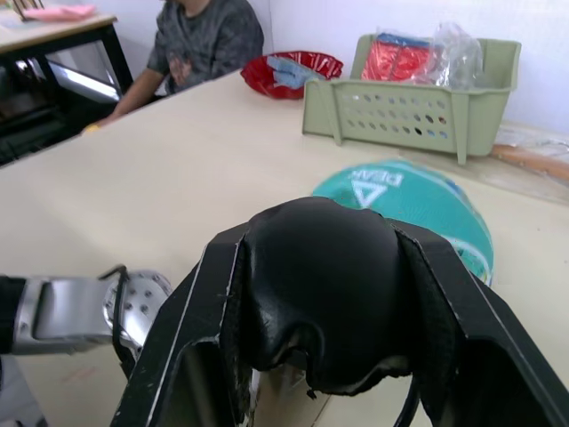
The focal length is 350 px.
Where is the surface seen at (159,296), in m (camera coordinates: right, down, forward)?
(-0.104, 0.072, 0.292)

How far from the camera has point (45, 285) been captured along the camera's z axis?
0.918 feet

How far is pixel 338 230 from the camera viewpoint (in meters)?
0.072

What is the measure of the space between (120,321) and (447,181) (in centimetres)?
28.6

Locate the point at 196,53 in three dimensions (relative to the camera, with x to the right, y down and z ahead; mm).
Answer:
(-299, -541, 1194)

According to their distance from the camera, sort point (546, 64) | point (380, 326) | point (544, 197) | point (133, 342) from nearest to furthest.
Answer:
point (380, 326) < point (133, 342) < point (544, 197) < point (546, 64)

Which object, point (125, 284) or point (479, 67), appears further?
point (479, 67)

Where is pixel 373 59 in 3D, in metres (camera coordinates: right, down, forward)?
(0.180, -0.301, 0.688)

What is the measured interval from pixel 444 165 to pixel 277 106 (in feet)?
1.215

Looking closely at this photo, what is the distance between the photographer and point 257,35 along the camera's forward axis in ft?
3.585

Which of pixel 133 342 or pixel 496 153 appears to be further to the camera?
pixel 496 153

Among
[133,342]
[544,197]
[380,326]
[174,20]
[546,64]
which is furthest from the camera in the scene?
[174,20]

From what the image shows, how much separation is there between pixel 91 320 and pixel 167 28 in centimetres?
127.7

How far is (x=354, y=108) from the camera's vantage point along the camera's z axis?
1.851ft

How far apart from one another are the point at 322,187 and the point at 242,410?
0.271 m

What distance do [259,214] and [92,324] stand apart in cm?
26.4

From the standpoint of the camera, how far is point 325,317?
0.062m

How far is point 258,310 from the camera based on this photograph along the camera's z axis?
65 millimetres

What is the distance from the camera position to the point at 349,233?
71mm

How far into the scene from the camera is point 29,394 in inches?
13.11

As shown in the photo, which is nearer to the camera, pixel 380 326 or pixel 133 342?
pixel 380 326

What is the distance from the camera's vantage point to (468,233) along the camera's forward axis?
0.257 meters

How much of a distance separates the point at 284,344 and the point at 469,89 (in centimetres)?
55.7
